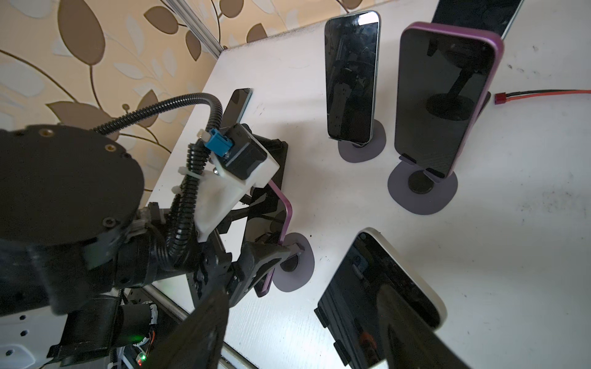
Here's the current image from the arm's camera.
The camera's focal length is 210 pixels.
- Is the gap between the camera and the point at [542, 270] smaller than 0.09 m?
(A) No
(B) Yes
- (A) No
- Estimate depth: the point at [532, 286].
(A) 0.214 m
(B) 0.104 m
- (A) 0.214 m
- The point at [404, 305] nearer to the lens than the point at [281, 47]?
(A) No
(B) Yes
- (B) Yes
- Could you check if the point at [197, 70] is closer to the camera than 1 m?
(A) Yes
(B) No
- (A) Yes
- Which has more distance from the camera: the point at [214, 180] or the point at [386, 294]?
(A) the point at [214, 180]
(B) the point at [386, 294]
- (A) the point at [214, 180]
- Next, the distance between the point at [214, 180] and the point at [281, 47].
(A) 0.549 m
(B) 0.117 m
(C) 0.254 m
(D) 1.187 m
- (A) 0.549 m
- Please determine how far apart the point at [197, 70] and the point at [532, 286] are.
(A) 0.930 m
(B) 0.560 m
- (A) 0.930 m
